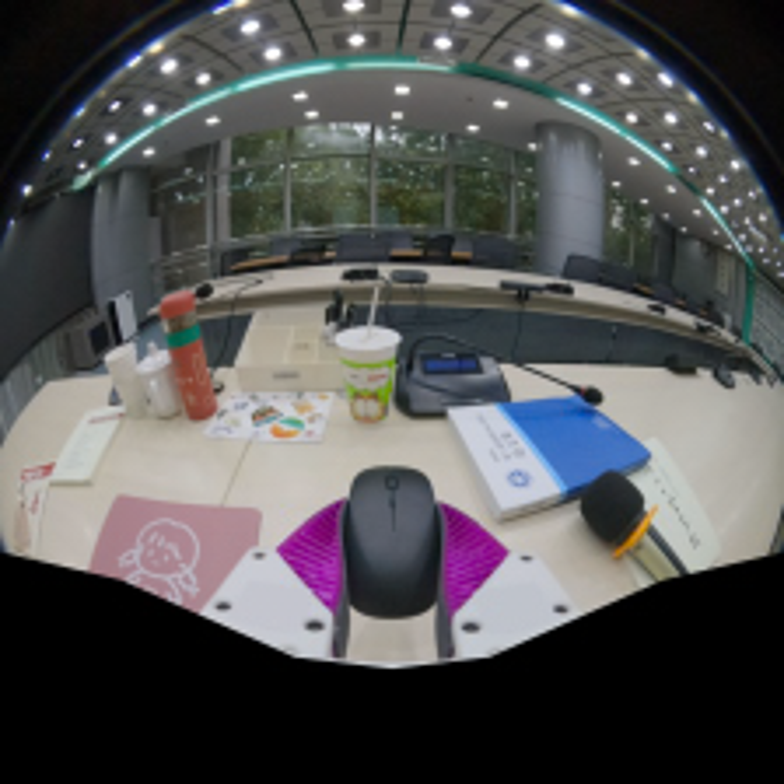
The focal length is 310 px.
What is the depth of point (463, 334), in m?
1.833
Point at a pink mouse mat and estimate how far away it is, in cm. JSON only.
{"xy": [169, 547], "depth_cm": 24.4}
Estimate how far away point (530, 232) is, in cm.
457.3
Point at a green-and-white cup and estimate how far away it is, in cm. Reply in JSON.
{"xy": [369, 369], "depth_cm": 41.4}
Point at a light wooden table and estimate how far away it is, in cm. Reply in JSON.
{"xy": [351, 463], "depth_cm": 39.8}
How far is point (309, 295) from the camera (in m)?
1.489
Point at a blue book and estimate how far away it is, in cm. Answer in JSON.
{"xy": [554, 446], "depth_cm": 38.5}
